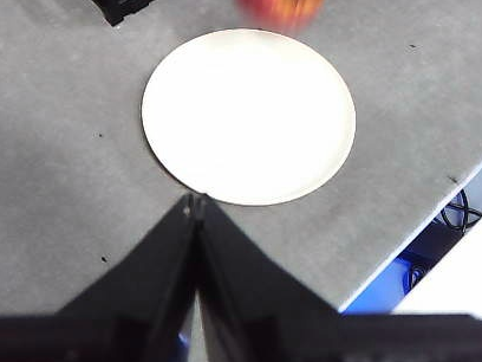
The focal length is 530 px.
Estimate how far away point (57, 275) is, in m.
0.439
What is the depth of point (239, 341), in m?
0.076
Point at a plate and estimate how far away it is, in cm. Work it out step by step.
Location: (248, 116)
Endpoints: (141, 117), (356, 117)
Apparent size = 356 - 141 = 215 px
Real size ≈ 20.3 cm
Distance from the camera = focal length * real size / apparent size = 530 * 20.3 / 215 = 50.0 cm
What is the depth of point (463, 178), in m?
0.488
